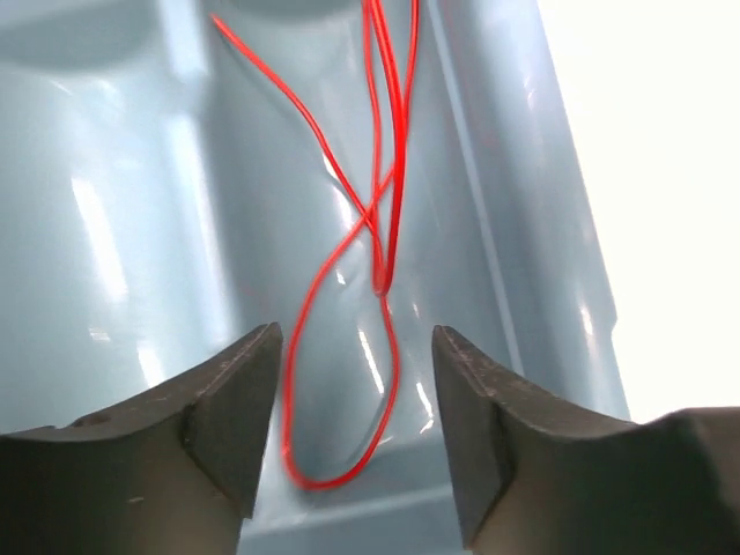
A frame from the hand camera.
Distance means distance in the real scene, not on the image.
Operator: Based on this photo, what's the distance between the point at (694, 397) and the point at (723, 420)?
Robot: 25 cm
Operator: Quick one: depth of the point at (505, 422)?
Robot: 7 cm
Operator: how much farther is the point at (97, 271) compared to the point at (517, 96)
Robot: 8 cm
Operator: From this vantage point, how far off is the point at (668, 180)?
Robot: 24 cm
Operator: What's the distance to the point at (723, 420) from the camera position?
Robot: 3 cm
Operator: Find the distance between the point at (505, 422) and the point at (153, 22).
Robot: 24 cm
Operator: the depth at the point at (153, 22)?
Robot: 22 cm
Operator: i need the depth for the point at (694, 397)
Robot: 23 cm
